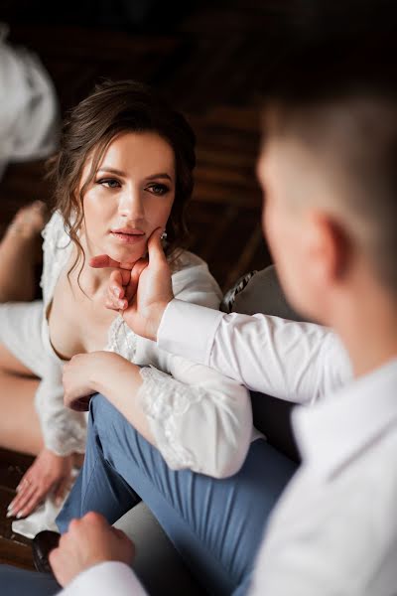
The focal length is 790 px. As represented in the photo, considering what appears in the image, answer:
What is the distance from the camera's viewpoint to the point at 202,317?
3.72 ft

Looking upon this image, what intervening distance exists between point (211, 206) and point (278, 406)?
4.32ft

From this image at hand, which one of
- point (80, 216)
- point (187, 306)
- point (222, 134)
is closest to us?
point (187, 306)

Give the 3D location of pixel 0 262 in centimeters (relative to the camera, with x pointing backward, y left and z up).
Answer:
(-185, 47, 8)

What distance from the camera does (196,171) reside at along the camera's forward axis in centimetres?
248

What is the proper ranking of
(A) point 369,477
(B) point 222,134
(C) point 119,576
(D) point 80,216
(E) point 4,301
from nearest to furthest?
(A) point 369,477, (C) point 119,576, (D) point 80,216, (E) point 4,301, (B) point 222,134

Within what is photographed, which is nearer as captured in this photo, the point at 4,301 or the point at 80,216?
the point at 80,216

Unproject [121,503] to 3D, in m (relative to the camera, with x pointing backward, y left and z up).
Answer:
(-1.23, 0.12, -0.32)

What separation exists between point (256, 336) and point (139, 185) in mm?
352

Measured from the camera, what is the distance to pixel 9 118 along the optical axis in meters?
2.54

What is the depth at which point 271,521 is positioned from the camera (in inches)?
34.4

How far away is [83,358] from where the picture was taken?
123cm

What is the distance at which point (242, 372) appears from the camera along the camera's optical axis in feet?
3.62

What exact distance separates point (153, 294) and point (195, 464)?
0.88ft

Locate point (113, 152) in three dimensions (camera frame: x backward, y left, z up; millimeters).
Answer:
(-1282, 138, 236)

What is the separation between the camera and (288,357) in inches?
42.5

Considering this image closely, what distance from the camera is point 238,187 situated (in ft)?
8.07

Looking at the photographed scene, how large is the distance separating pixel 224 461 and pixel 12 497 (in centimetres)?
72

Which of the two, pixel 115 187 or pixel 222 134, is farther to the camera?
pixel 222 134

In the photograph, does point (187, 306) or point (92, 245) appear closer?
point (187, 306)

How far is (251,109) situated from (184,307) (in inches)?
70.7

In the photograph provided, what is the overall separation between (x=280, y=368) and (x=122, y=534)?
30cm

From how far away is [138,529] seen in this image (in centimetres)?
116
